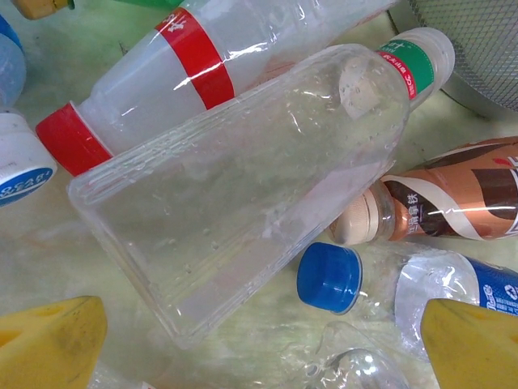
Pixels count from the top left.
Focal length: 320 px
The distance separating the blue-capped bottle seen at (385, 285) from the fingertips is 7.8 centimetres.
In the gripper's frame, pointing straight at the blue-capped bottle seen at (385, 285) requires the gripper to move down.
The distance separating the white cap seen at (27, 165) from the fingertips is 8.7 centimetres.
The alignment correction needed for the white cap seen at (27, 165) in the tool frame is 7.7 centimetres left and 3.0 centimetres up.
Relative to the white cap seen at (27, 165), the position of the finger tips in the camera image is lower.
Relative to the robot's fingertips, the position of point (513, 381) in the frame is lower.
